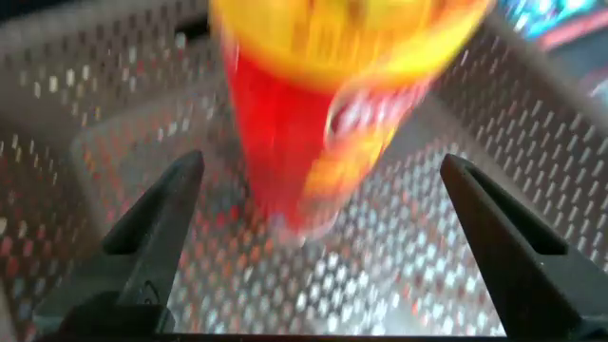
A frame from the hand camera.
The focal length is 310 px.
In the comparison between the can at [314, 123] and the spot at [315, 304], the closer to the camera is the can at [314, 123].
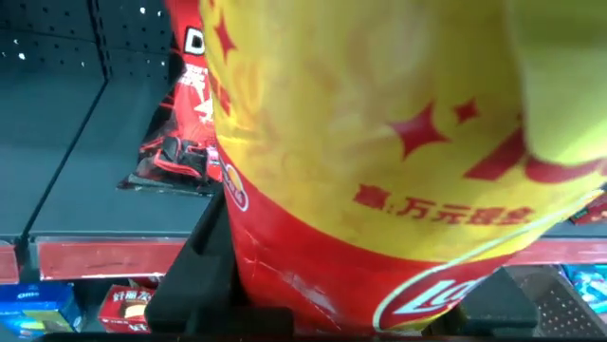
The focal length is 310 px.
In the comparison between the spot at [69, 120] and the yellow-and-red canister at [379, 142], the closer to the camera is the yellow-and-red canister at [379, 142].
